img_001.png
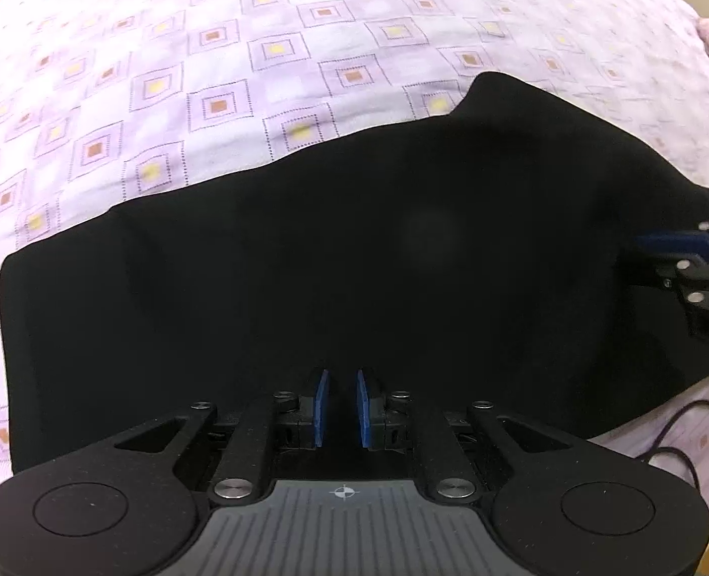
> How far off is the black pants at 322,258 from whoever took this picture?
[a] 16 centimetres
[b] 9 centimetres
[a]
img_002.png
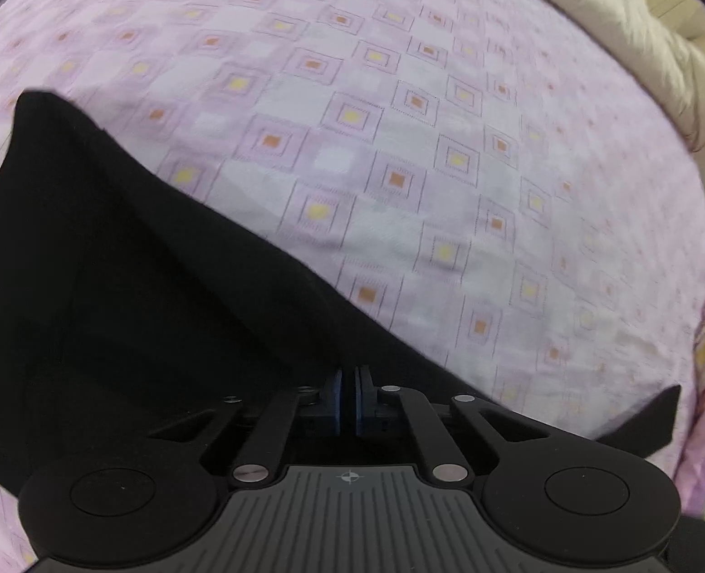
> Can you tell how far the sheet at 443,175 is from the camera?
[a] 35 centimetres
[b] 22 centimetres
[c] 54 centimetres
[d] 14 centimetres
[b]
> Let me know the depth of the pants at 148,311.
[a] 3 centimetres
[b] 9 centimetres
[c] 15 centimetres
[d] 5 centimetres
[c]
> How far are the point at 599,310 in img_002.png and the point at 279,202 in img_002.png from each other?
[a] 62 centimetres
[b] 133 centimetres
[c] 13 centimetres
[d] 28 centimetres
[d]
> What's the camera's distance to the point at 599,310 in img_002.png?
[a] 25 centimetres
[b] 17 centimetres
[a]
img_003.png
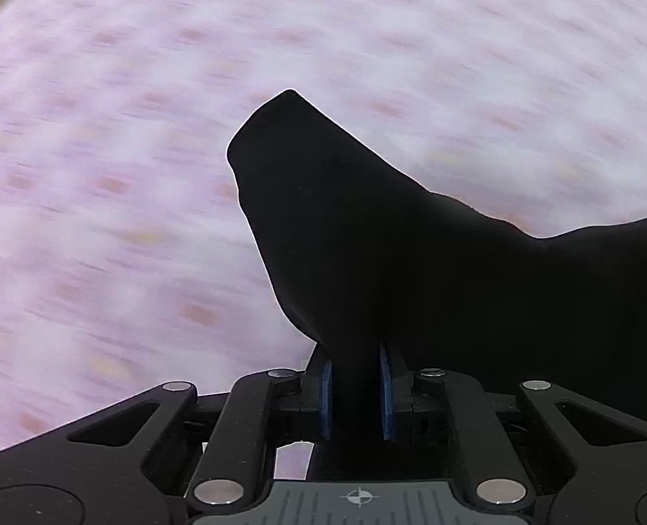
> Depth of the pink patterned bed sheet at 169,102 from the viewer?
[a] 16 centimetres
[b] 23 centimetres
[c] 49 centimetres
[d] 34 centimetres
[d]
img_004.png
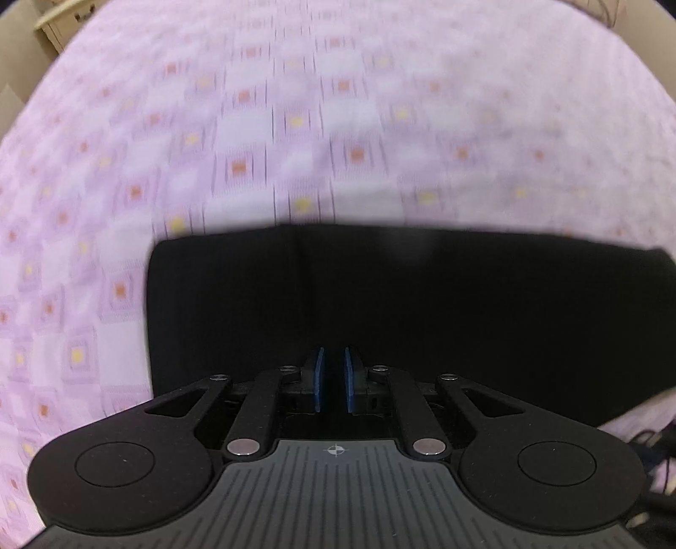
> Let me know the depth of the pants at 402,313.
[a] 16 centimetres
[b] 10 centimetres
[a]
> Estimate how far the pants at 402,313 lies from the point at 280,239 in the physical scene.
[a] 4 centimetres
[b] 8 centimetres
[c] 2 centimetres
[b]
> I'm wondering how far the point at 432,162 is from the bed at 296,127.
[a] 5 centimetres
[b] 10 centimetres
[b]
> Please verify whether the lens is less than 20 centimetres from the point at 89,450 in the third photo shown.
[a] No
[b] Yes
[b]
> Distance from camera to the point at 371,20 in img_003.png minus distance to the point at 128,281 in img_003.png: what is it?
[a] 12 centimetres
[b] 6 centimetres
[a]
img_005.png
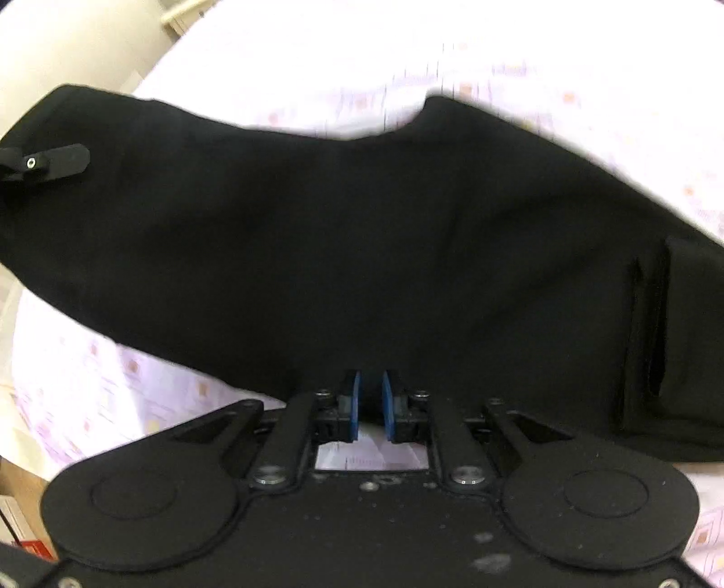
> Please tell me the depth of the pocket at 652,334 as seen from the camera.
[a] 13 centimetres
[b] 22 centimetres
[a]
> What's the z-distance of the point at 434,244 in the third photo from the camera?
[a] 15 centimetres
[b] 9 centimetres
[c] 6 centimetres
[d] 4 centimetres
[a]
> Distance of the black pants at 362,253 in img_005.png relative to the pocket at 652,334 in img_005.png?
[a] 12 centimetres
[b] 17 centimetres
[b]
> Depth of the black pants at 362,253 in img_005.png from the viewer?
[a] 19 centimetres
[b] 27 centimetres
[a]
